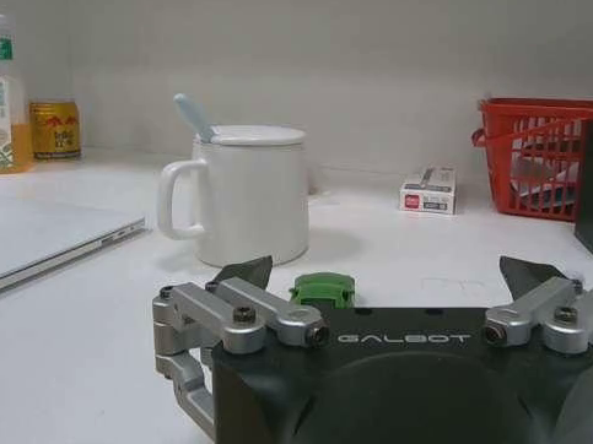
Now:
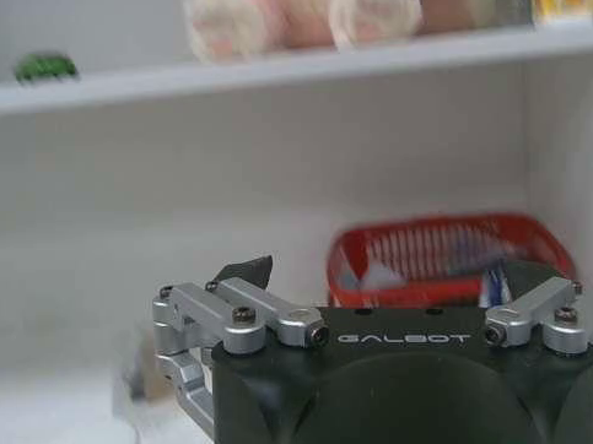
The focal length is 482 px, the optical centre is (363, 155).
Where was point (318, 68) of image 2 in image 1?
out of view
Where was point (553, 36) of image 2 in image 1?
out of view
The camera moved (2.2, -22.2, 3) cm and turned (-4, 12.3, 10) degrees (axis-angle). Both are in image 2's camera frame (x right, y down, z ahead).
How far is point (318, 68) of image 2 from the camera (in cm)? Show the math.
Same point in image 1: out of view, so can't triangulate
Depth by eye: about 35.8 cm
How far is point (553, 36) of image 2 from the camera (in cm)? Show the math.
Same point in image 1: out of view, so can't triangulate
Depth by eye: about 35.1 cm
